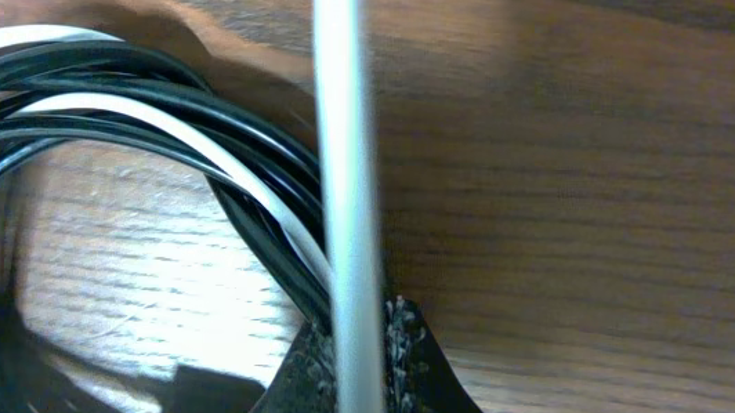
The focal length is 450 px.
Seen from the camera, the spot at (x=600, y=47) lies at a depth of 0.087 metres.
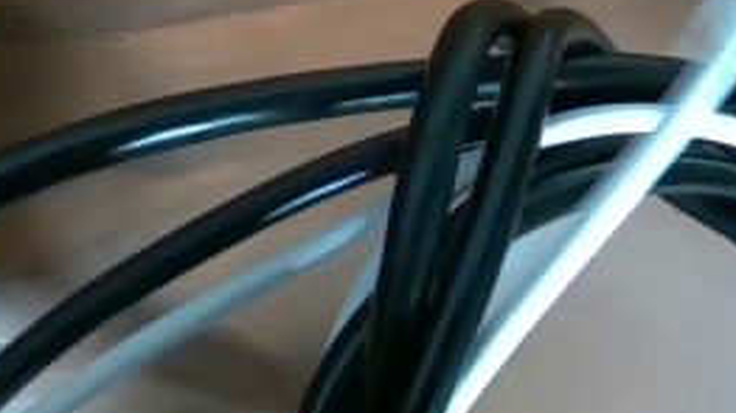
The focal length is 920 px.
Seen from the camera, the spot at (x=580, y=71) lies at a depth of 0.094 metres.
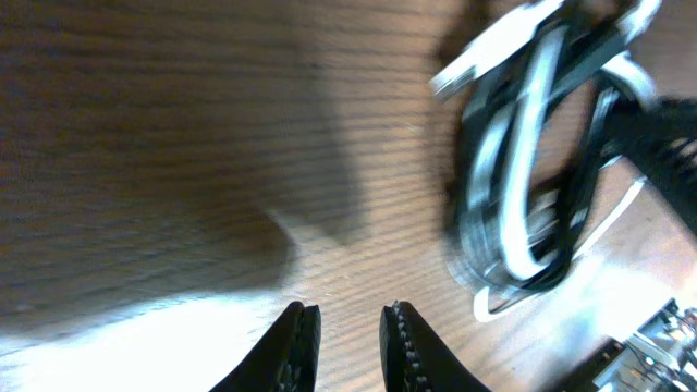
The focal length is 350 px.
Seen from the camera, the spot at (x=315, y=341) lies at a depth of 0.088 metres.
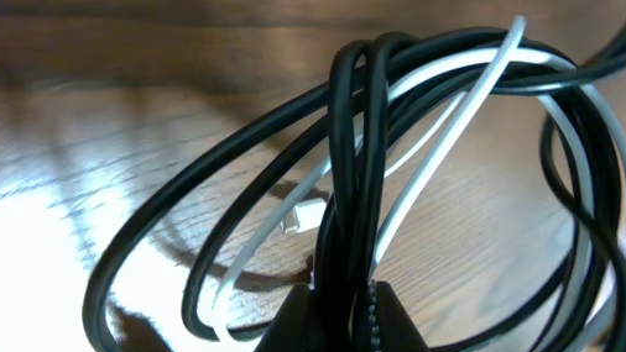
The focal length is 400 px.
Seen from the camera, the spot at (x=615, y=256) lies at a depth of 0.112 metres.
